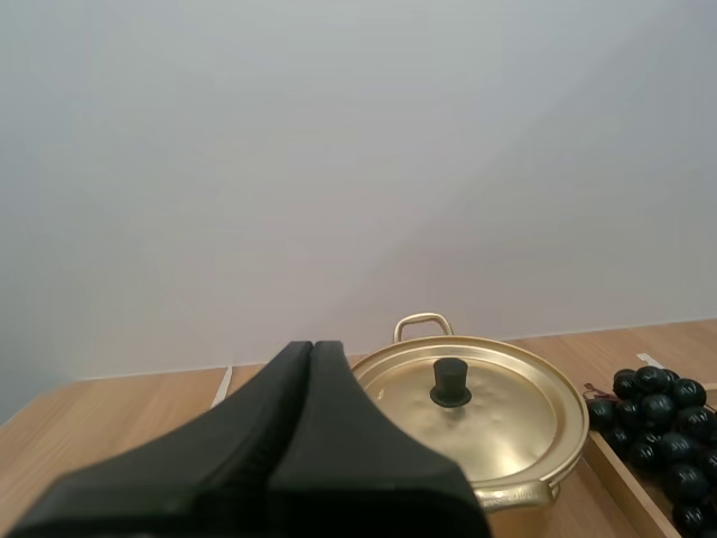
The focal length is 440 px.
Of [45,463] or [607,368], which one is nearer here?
[45,463]

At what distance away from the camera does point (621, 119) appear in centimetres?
44.3

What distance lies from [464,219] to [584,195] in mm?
132

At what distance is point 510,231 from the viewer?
0.479m

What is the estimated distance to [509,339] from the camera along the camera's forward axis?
0.525 m

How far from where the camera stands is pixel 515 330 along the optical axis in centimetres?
52.2

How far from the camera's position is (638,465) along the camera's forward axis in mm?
293

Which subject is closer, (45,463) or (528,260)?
(45,463)

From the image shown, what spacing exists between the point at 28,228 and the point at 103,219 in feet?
0.264

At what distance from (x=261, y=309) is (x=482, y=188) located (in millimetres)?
279

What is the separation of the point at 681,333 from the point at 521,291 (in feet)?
0.631

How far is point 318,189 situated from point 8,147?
308mm

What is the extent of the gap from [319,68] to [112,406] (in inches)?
16.12

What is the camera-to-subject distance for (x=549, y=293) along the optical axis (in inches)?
19.96

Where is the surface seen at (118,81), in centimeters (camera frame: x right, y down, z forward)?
(-23.7, -17.8, 41.1)

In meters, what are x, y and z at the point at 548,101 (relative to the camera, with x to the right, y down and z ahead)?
(0.183, -0.167, 0.435)

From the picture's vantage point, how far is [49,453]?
1.301ft

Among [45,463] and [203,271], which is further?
[203,271]

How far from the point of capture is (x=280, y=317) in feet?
1.654

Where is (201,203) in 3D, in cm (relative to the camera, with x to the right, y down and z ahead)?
(-17.3, -6.7, 45.6)

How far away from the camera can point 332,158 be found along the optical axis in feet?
1.461
